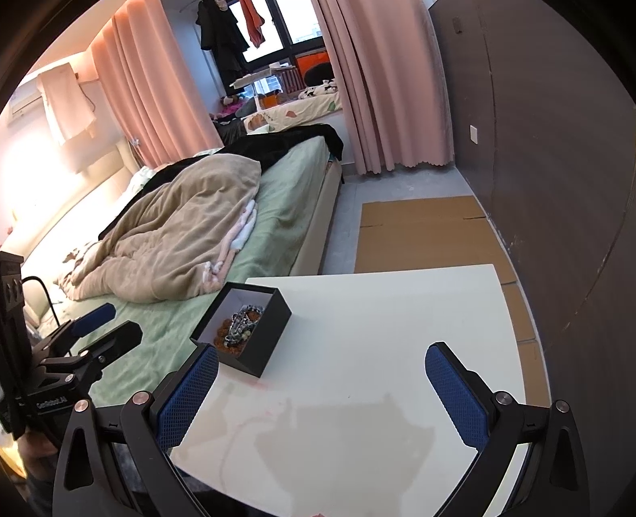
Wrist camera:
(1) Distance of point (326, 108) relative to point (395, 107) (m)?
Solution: 0.46 m
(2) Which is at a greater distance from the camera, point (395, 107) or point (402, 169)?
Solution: Point (402, 169)
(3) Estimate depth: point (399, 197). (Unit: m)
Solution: 1.36 m
